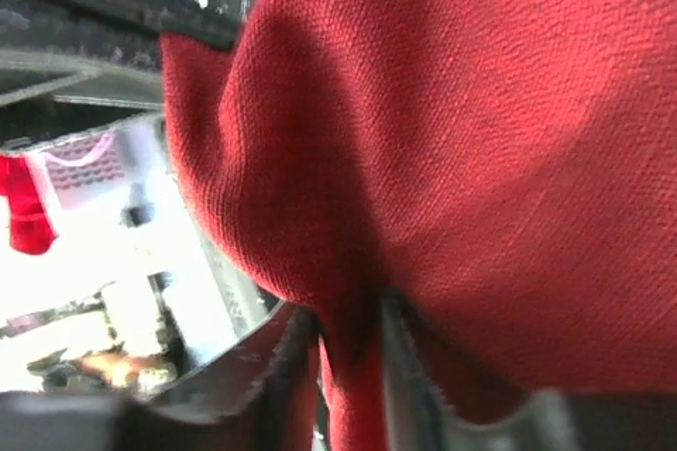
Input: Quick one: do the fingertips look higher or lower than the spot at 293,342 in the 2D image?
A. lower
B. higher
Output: B
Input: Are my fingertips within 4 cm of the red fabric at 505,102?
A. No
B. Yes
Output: A
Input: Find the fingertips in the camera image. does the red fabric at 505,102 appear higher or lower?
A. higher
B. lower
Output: A
